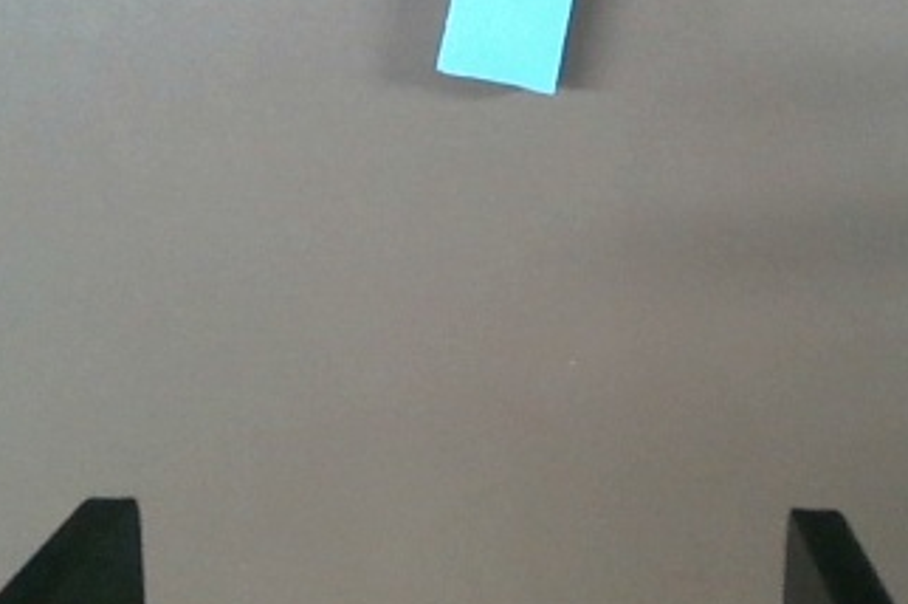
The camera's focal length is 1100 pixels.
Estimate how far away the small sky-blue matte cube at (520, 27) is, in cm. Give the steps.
Physical size ≈ 5.9 cm
Edges: (449, 13), (566, 36)
Size in pixels = √((566 − 449)² + (36 − 13)²) = 119 px
Depth = focal length × physical size ÷ size in pixels = 1100 × 5.9 ÷ 119 = 54.5 cm
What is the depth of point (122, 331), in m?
0.620
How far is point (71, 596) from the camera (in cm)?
12.8
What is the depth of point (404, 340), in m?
0.625
